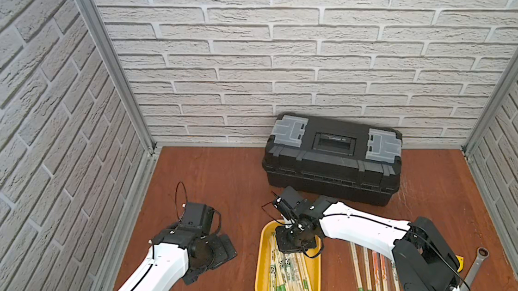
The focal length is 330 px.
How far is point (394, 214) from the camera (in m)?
1.059
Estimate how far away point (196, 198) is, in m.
1.087
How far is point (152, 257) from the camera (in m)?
0.562
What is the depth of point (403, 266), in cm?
53.7
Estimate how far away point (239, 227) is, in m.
1.019
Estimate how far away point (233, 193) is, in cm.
109.5
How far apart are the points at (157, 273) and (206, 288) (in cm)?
39.7
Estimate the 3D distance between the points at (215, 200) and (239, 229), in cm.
13.8
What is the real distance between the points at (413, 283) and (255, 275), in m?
0.439
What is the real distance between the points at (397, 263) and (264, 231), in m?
0.469
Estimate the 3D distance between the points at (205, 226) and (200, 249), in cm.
7.4
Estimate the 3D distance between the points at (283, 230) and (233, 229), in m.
0.228
